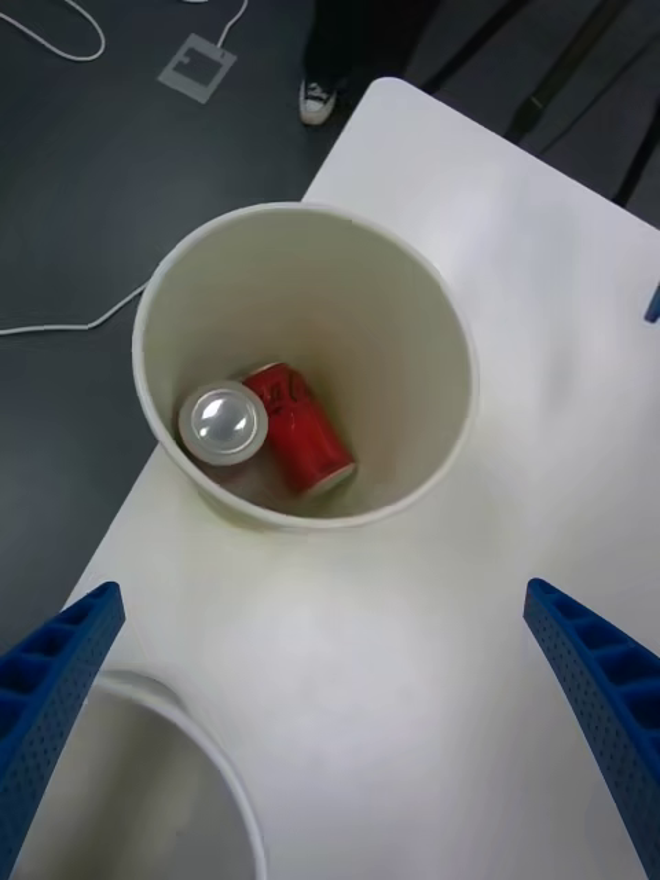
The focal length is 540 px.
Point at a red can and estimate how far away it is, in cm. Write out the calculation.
Position in the image: (303, 442)
Endpoints: (257, 370), (330, 486)
Apparent size = sqrt((330 - 257)**2 + (486 - 370)**2) = 137 px
Actual size ~ 12.6 cm
Distance = focal length * actual size / apparent size = 540 * 12.6 / 137 = 49.7 cm
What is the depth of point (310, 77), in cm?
165.0
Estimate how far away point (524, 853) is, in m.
0.488
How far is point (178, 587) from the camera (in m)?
0.484
